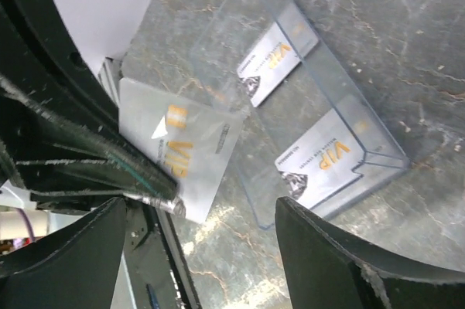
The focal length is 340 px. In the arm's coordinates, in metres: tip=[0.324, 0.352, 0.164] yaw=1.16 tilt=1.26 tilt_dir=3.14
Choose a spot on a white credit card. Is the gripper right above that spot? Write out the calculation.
White credit card: at (271, 59)
Going straight down, the gripper lands at: (365, 210)
Gap right in the image ≈ -0.077 m
Gap up in the image ≈ 0.151 m
Image right, in the arm's axes = (cos(yaw), sin(yaw)) = (cos(1.16), sin(1.16)) = (0.399, 0.917)
Image up, in the arm's axes = (-sin(yaw), cos(yaw)) = (-0.917, 0.399)
Move = gap right × image right + gap up × image up = -0.077 × (0.399, 0.917) + 0.151 × (-0.917, 0.399) = (-0.169, -0.010) m
New position = tip + move = (0.324, 0.352) + (-0.169, -0.010) = (0.155, 0.342) m
Distance to move = √((-0.169)² + (-0.010)²) = 0.169 m
Lined up (within 0.02 m)? 0.169 ≥ 0.02, so no
